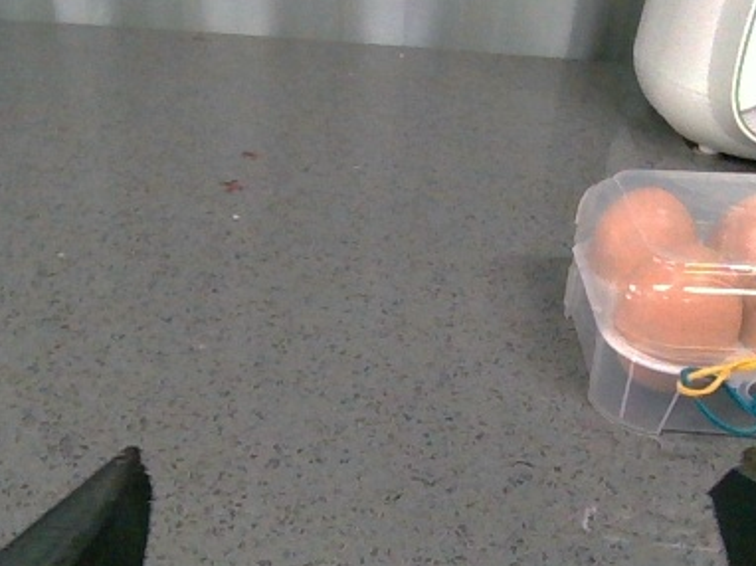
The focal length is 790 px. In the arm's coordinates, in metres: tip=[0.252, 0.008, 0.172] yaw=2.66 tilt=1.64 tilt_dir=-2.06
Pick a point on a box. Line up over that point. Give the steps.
Box: pixel (739, 305)
Where the gripper would land: below the picture
Offset right in the picture ≈ 0.118 m
Offset up in the picture ≈ 0.153 m
Picture right, in the arm's axes = (cos(yaw), sin(yaw)) = (cos(2.66), sin(2.66)) = (-0.886, 0.463)
Picture up, in the arm's axes = (-sin(yaw), cos(yaw)) = (-0.463, -0.886)
Move = offset right * picture right + offset up * picture up = 0.118 * (-0.886, 0.463) + 0.153 * (-0.463, -0.886) = (-0.175, -0.081) m
New position = tip + move = (0.252, 0.008) + (-0.175, -0.081) = (0.077, -0.073) m
Length of the move = sqrt((-0.175)^2 + (-0.081)^2) = 0.193 m
Lined up before the move (within 0.02 m)? 0.193 >= 0.02, so no
